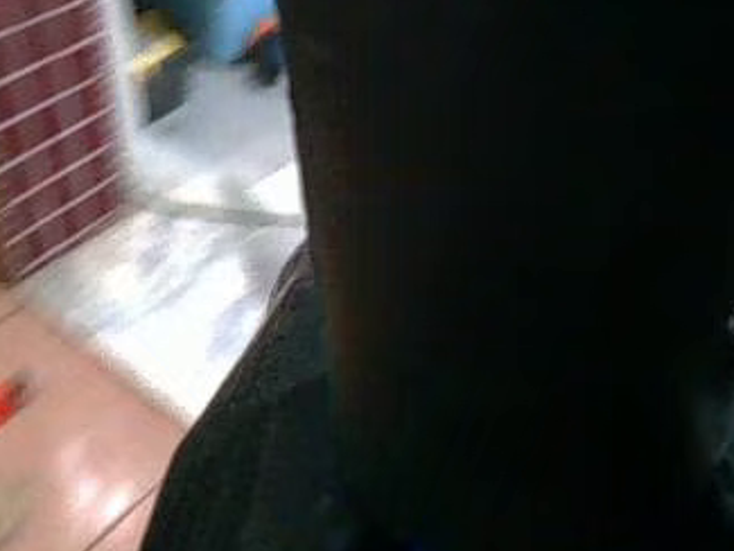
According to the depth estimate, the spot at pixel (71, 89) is 99.6cm from the camera.
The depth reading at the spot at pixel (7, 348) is 101.6cm.
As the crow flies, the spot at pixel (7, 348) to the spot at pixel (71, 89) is 28.6cm.
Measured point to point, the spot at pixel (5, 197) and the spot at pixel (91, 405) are 24.0cm apart.
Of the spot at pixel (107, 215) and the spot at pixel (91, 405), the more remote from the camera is the spot at pixel (107, 215).
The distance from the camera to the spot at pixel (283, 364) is 6.7cm.
